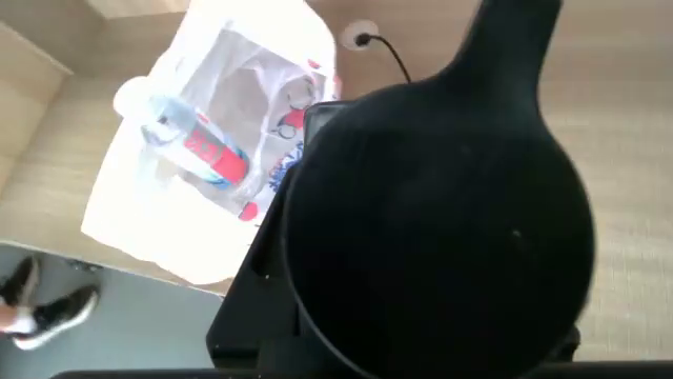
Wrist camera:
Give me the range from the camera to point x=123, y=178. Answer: 39.5 cm
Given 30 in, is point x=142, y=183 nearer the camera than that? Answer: yes
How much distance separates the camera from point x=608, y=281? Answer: 32.6 cm
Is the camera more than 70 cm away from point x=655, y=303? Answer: no
